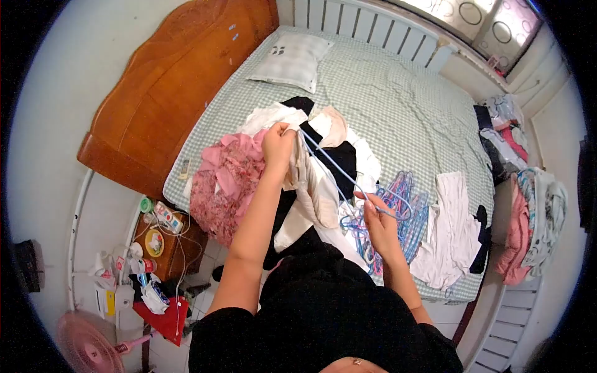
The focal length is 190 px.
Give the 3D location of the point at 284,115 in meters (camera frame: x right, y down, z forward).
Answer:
(-0.070, -0.329, 0.881)

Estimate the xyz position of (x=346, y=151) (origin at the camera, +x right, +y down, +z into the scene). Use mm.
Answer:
(228, -162, 913)

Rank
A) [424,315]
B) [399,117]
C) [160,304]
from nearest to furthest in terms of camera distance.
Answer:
[424,315] → [160,304] → [399,117]

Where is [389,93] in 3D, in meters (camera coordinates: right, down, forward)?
(0.614, -0.620, 1.101)

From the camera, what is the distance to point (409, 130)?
1020mm

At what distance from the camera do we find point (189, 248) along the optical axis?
95.8cm

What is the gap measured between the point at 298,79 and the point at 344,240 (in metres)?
0.970

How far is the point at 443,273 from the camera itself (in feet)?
2.462

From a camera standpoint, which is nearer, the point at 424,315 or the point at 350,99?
the point at 424,315

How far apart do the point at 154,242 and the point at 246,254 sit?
2.856 ft

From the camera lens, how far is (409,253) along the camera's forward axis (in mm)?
820

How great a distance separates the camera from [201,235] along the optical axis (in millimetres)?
1174

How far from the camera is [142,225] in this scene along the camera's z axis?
0.816m

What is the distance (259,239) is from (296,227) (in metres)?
0.420

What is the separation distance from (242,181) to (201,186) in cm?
28.8

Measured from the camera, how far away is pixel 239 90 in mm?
1083

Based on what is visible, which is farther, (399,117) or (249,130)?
(399,117)

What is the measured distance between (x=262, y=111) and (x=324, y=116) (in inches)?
13.93

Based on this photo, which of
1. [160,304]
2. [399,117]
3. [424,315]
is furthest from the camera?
[399,117]

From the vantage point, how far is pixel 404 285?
308 millimetres

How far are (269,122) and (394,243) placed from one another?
77.5 centimetres

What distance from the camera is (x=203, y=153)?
3.131 ft

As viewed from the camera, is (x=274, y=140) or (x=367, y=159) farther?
(x=367, y=159)
